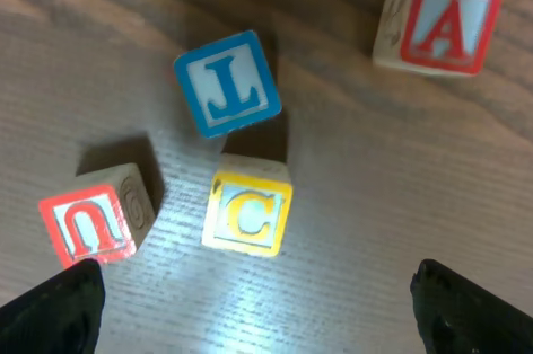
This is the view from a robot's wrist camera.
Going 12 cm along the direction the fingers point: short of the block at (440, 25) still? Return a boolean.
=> False
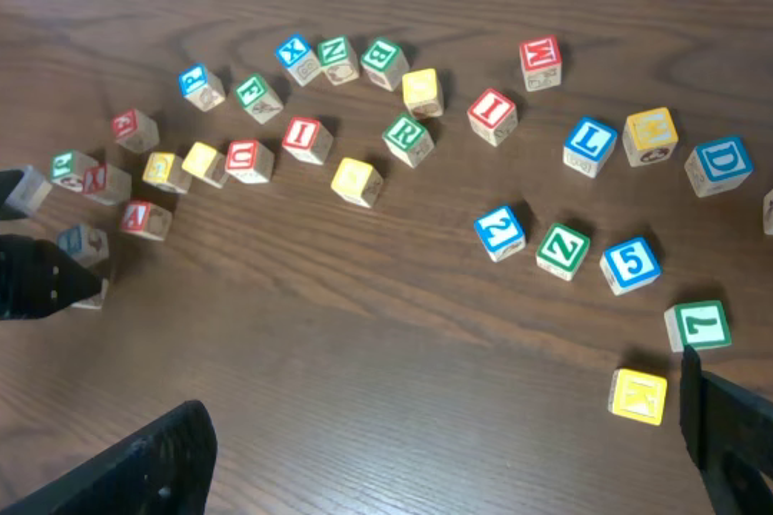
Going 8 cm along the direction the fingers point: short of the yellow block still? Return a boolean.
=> True
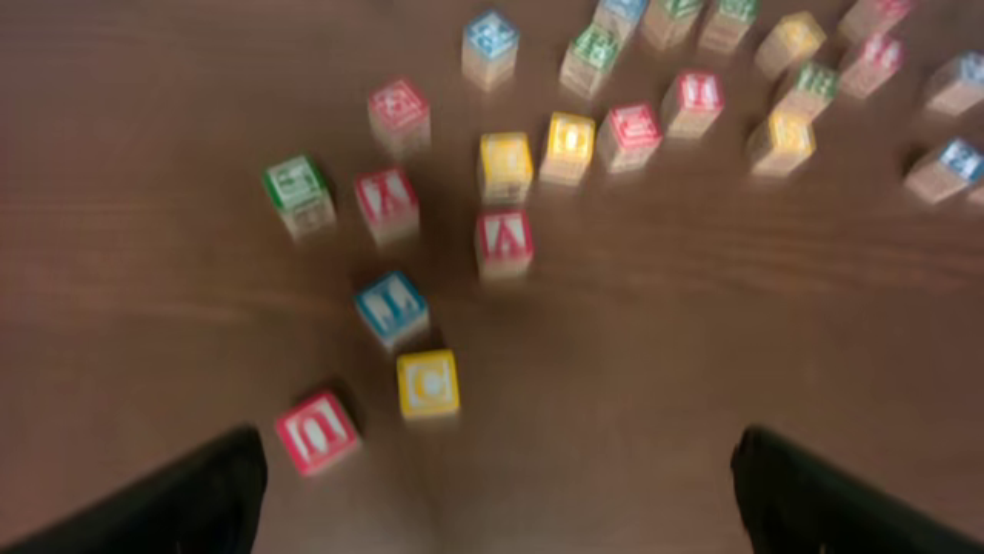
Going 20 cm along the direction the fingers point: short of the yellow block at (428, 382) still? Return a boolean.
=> False
